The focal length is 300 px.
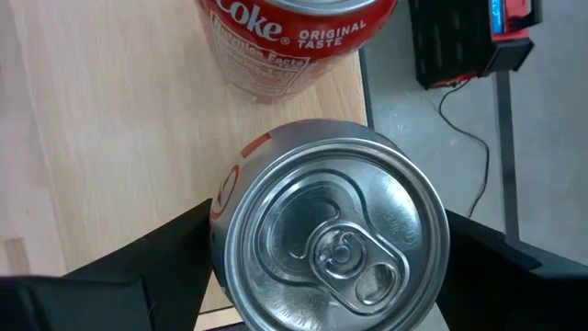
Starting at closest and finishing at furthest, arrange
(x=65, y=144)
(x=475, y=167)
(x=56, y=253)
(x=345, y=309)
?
1. (x=345, y=309)
2. (x=65, y=144)
3. (x=56, y=253)
4. (x=475, y=167)

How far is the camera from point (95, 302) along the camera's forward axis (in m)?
0.045

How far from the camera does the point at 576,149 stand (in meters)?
1.346

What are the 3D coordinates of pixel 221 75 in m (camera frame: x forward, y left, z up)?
(0.181, 0.043, 0.054)

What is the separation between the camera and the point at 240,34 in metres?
0.078

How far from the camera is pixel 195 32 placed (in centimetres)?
17.7

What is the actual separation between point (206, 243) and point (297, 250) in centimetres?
3.4

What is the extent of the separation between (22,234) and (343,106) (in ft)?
1.108

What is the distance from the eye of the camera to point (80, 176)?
170 mm

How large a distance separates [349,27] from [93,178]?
0.168 metres

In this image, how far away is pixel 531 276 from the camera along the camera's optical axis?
0.062 meters

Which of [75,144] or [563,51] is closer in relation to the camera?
[75,144]

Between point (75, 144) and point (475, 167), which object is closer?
point (75, 144)

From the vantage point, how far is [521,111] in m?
1.276

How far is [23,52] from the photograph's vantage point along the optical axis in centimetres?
16.1

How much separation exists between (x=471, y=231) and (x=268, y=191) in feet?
0.189

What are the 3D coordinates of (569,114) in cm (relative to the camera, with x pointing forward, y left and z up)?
(132.6, -124.9, 22.5)
